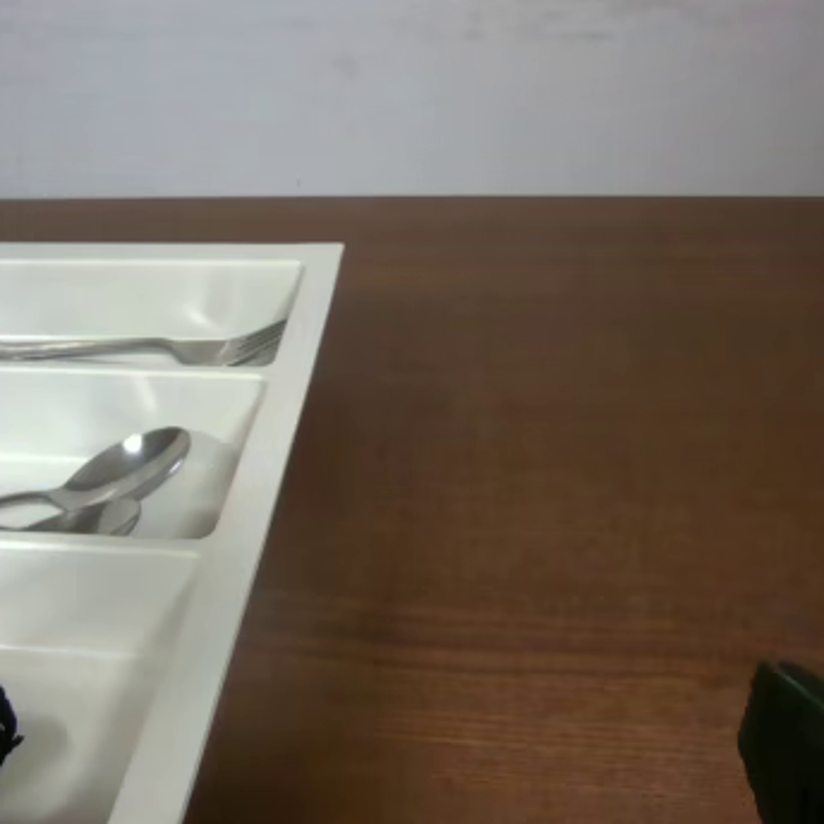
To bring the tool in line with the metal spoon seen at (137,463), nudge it left.
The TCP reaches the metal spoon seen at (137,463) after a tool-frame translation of 9.9 cm to the left, 8.7 cm down and 22.1 cm forward.
